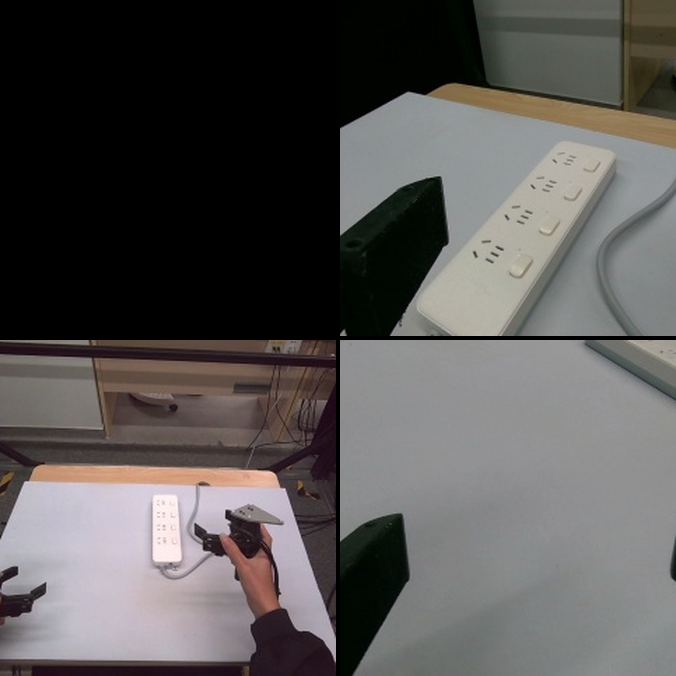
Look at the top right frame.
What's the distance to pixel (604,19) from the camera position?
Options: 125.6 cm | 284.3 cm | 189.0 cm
125.6 cm
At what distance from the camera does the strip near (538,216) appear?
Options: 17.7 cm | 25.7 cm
25.7 cm
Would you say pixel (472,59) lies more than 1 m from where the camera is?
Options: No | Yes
Yes
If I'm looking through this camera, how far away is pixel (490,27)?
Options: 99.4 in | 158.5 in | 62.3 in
62.3 in
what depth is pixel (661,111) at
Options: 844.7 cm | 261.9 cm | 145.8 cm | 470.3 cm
145.8 cm
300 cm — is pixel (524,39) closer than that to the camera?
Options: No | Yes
Yes
